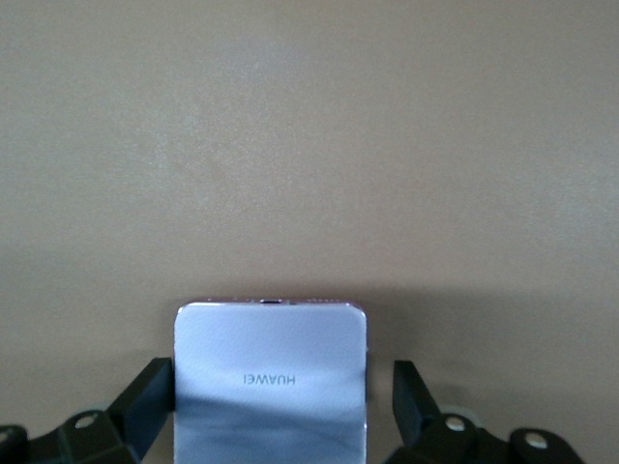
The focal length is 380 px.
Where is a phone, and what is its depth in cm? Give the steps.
Pixel: (269, 371)
Edges: (175, 381), (365, 381)
Apparent size = 365 − 175 = 190 px
Actual size ≈ 6.9 cm
Distance from the camera = focal length × actual size / apparent size = 380 × 6.9 / 190 = 13.8 cm
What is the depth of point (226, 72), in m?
0.158
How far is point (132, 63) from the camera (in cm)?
15.7
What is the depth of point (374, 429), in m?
0.158
